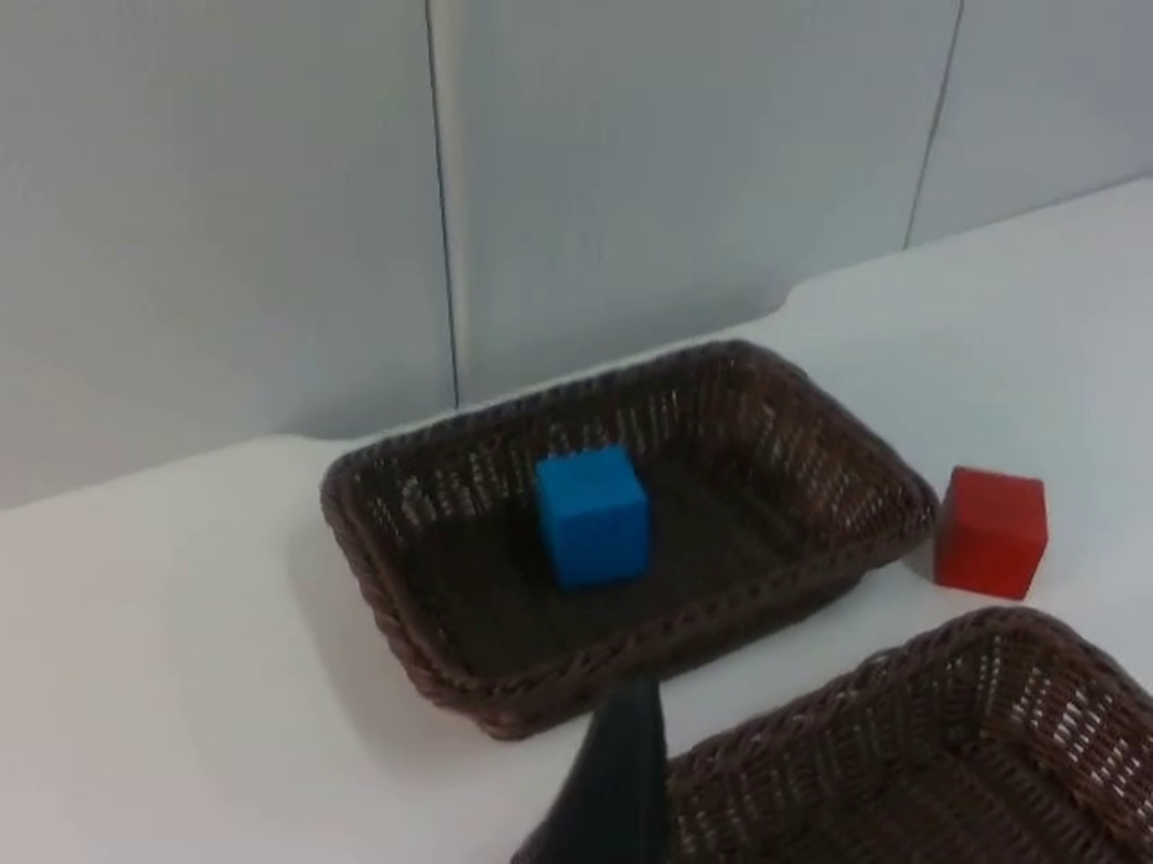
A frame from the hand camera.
Query: Width across the blue cube at (590, 495), please. Tell me briefly.
Result: I'd say 57 millimetres.
Query: Find the distance between the blue cube at (590, 495) and the camera. Tell me briefly.
Result: Estimated at 571 millimetres.
